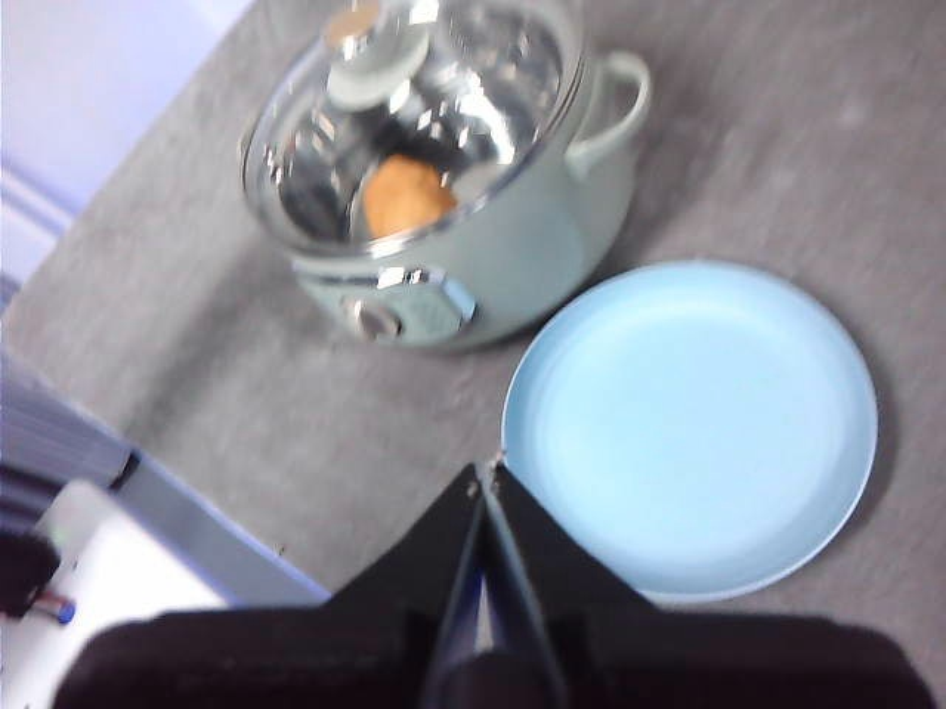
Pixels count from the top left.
- Where do I need to move, side to side and up and down, to be pointing at the lid at 405,67?
- left by 45 millimeters / up by 87 millimeters
- Is the light-blue plate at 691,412 left or right of the gripper, and by how much?
- right by 122 millimeters
- how far do the fingers have to go forward to get to the light-blue plate
- 238 millimeters
- Estimate how much forward motion is left before the fingertips draw level with the lid at 405,67.
- 311 millimeters
